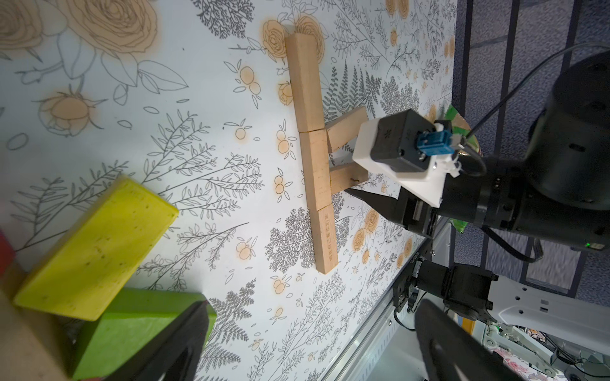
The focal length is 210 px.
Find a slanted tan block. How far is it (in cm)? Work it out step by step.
Position in the image: (342, 129)
Edges: (339, 117), (351, 139)
Size in pixels = sqrt((351 - 339)^2 + (139 - 117)^2) = 25 px
Actual size ≈ 2.8 cm
Distance = focal length * actual size / size in pixels = 210 * 2.8 / 25 = 23.5 cm
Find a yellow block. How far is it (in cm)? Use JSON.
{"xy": [75, 283], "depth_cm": 9.4}
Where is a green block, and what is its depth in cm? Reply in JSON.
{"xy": [140, 311], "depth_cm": 11.5}
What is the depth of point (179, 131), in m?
0.14
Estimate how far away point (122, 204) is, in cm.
10.1
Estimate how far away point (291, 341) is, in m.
0.24
